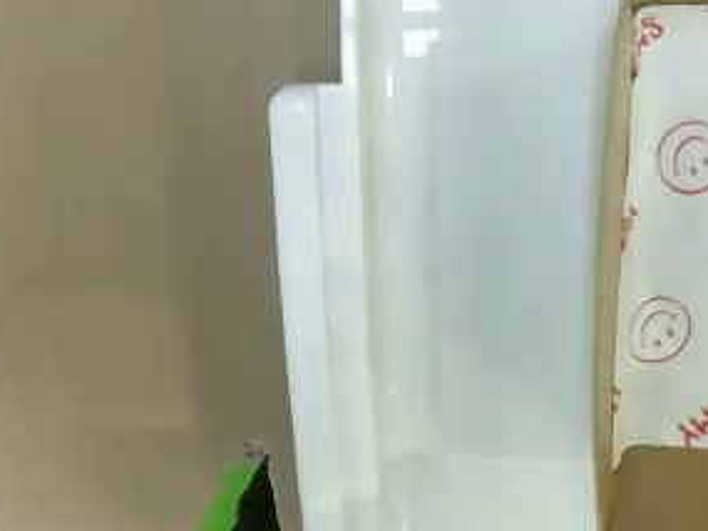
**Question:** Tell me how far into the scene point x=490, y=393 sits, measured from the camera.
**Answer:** 22.6 cm.

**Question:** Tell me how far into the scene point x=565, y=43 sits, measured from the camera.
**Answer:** 19.8 cm.

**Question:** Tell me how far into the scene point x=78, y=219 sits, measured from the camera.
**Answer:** 23.4 cm.

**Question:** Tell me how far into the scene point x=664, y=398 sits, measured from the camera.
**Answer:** 22.2 cm.

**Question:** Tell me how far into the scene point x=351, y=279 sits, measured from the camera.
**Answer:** 20.6 cm.

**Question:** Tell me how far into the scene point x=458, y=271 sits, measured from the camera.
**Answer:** 21.6 cm.

